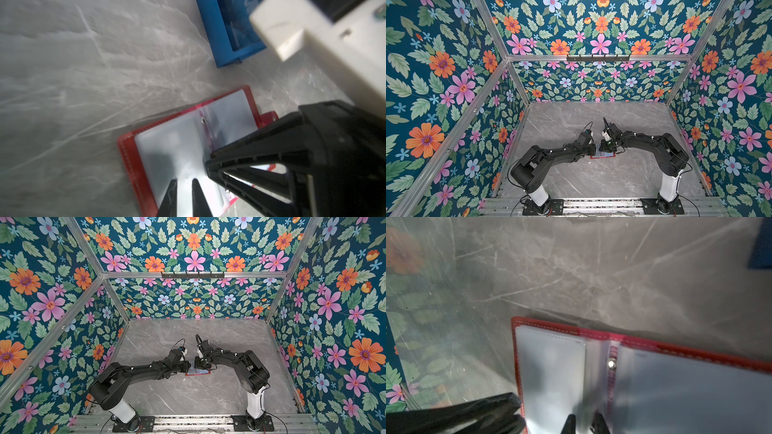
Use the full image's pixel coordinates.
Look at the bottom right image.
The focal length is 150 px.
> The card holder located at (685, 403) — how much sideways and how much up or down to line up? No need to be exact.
Right by 5 cm, then up by 3 cm
